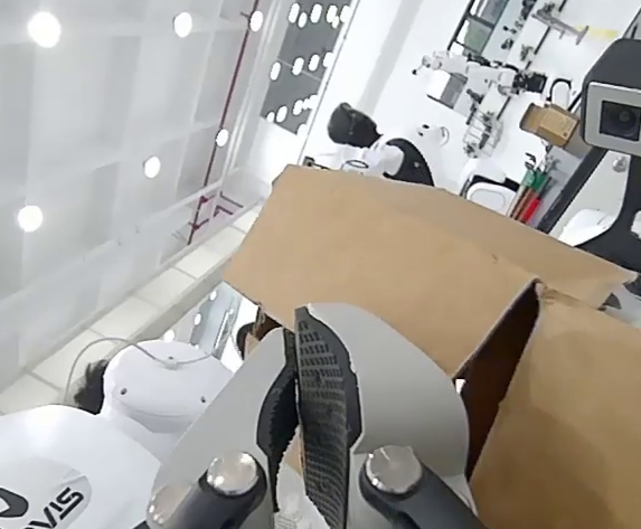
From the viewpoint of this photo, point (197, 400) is 19.8 inches away.
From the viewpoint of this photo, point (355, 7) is 263.5 inches away.
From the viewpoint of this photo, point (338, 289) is 6.0 inches away.
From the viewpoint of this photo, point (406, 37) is 260.1 inches away.
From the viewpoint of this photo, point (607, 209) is 34.9 inches away.
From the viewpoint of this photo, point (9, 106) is 168.9 inches away.
